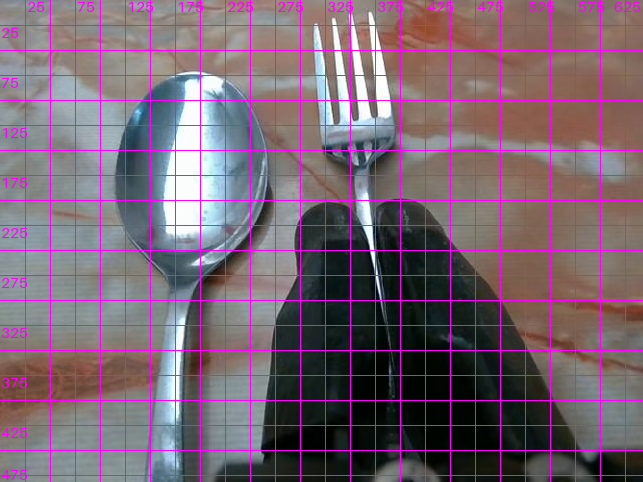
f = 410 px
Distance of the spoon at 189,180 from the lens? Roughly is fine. 11 centimetres
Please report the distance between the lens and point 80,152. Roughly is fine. 13 centimetres
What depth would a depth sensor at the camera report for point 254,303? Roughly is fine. 10 centimetres
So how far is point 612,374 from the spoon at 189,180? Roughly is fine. 12 centimetres
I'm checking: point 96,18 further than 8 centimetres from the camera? yes
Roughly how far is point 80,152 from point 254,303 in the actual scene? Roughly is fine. 8 centimetres
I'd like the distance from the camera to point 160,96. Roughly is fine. 14 centimetres
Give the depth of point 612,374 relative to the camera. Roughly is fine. 9 centimetres
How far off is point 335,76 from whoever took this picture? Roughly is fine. 14 centimetres
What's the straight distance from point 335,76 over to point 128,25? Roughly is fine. 10 centimetres
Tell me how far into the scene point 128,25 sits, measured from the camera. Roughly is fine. 17 centimetres
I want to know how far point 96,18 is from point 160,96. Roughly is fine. 7 centimetres
